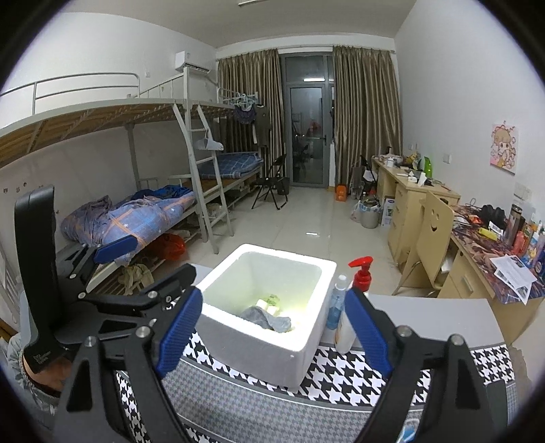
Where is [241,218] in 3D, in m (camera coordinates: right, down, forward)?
(-0.411, -0.173, 2.717)

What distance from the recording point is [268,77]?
116.10 inches

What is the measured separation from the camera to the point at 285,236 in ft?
7.492

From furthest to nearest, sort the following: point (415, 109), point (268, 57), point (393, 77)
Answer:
point (268, 57)
point (393, 77)
point (415, 109)

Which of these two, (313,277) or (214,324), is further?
(313,277)

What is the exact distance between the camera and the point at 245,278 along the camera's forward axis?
0.380 meters

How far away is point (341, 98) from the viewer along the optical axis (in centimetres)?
284.1

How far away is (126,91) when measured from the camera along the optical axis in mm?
1610

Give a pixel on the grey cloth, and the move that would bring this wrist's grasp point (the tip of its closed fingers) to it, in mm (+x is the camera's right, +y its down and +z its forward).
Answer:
(267, 318), offset (-10, 106, 195)

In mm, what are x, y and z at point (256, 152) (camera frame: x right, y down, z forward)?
(-293, -1423, 3545)

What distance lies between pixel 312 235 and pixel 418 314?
6.222 ft

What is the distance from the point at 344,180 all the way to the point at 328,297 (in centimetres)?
348.1

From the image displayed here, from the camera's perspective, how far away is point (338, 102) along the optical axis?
2892 mm

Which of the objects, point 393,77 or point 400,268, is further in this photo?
point 393,77

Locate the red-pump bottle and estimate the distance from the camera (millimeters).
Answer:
(361,273), 276 millimeters

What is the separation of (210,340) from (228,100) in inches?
134.96

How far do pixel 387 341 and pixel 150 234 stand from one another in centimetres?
141.7

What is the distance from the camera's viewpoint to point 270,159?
367.2 centimetres

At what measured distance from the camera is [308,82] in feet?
9.884
